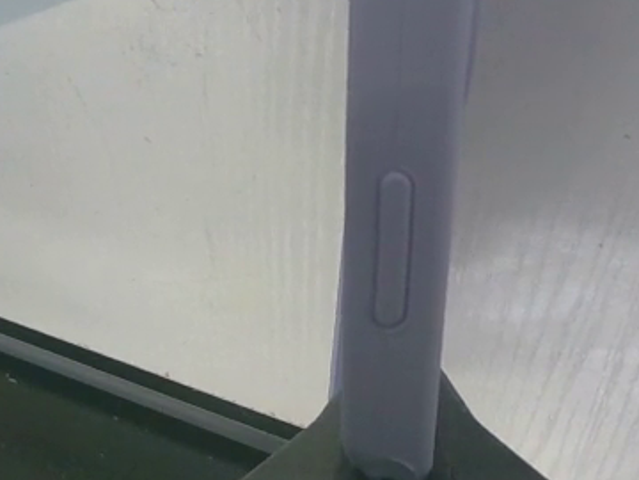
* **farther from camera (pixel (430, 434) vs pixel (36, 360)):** pixel (36, 360)
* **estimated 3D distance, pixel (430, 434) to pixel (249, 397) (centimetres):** 17.4
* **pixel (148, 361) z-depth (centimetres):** 26.6
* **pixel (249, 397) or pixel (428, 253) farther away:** pixel (249, 397)
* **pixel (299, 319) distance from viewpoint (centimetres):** 21.7
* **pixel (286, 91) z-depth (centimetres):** 17.5
